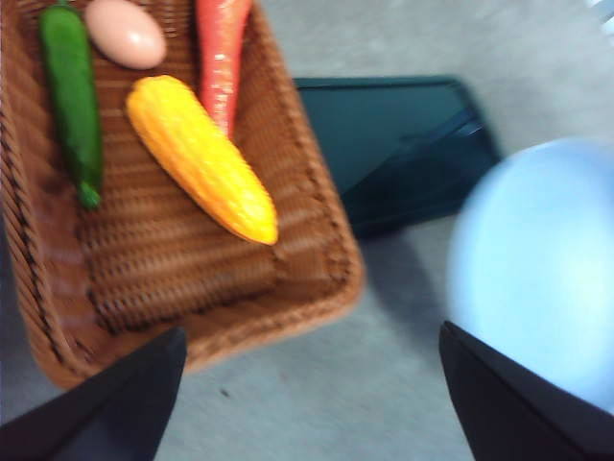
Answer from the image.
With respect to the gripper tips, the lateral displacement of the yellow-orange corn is 3.0 inches to the left.
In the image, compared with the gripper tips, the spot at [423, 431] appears lower.
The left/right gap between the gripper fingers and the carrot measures 2.9 inches to the left.
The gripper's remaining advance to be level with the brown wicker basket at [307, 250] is 7.6 inches.
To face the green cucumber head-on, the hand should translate 6.3 inches to the left and 2.1 inches up.
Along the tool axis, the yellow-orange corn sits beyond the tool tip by 7.3 inches.
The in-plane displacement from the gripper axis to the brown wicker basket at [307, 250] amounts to 0.2 inches to the left and 2.2 inches down.
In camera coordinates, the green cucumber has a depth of 11.3 inches.
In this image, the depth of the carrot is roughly 13.1 inches.
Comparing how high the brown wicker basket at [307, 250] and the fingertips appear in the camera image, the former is higher.
